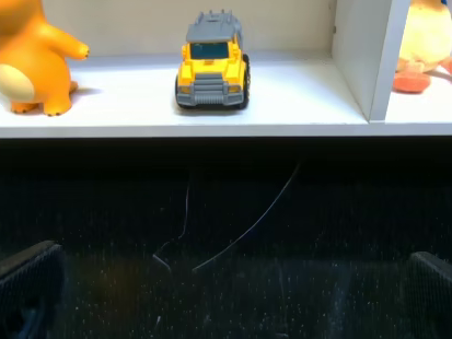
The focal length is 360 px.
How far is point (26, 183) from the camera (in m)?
0.406
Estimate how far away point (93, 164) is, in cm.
42.7
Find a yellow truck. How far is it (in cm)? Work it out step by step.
Pixel: (213, 79)
Edges: (212, 13), (212, 106)
Span in pixels = 106 - 13 = 93 px
Actual span: about 8.0 cm
Distance = focal length * actual span / span in pixels = 360 * 8.0 / 93 = 31.0 cm
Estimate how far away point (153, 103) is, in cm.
34.2
